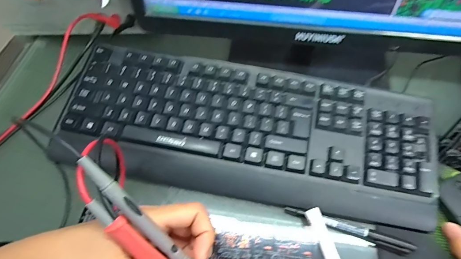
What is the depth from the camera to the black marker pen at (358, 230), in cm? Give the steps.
Opposite edges: (285, 207), (415, 251)
Actual span across the line of sight ≈ 14.8 cm
Span in the image = √((415 − 285)² + (251 − 207)²) = 137 px
Focal length ≈ 290 px
Distance from the camera = focal length × actual span ÷ span in the image = 290 × 14.8 ÷ 137 = 31.3 cm
